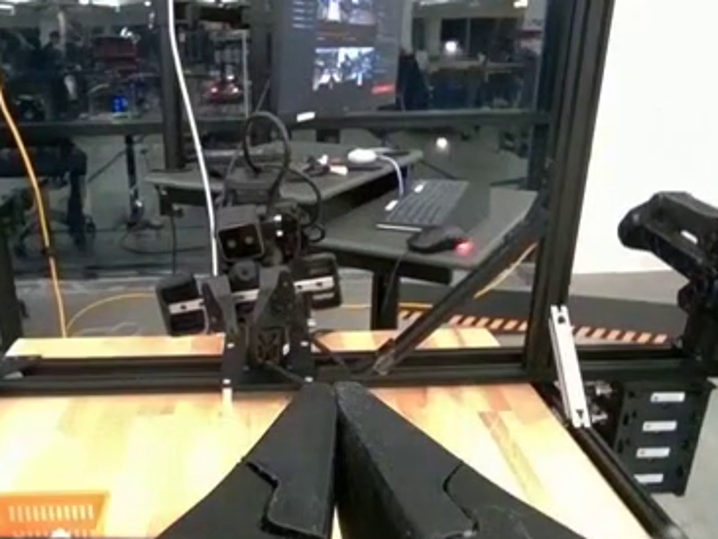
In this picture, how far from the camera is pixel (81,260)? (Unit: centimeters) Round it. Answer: Its depth is about 331 centimeters.
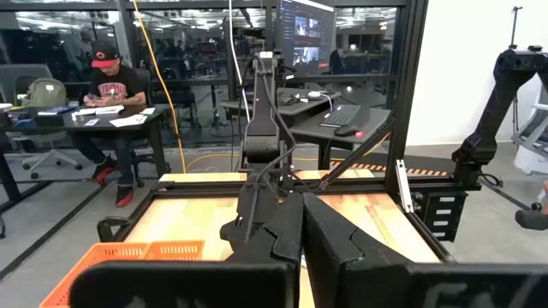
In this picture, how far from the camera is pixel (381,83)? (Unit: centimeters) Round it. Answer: Its depth is about 346 centimeters.
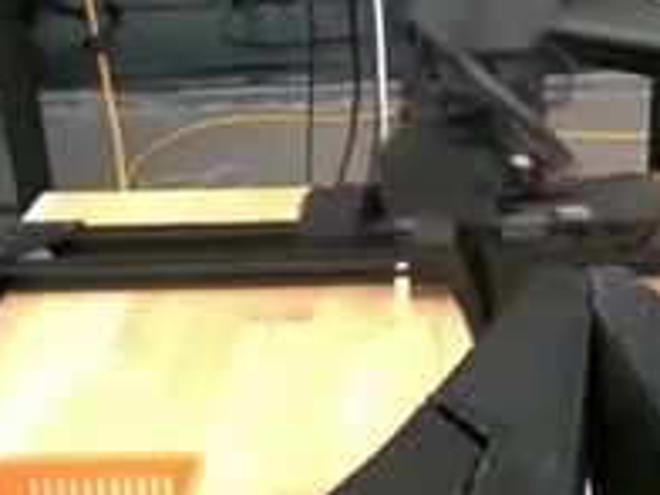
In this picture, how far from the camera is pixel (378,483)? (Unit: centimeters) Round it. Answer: Its depth is about 6 centimeters.
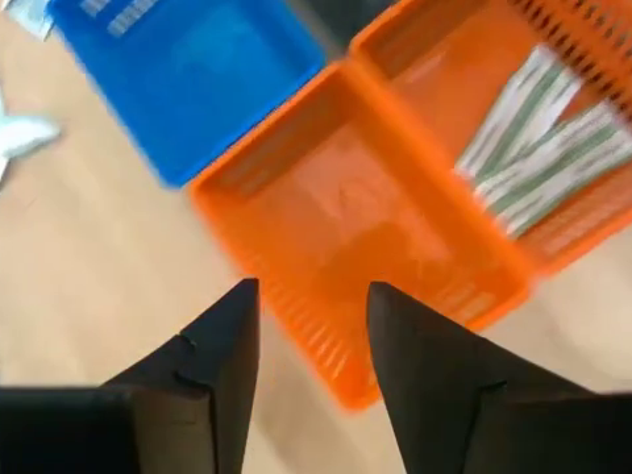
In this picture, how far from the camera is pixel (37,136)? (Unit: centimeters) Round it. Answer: Its depth is about 30 centimeters.
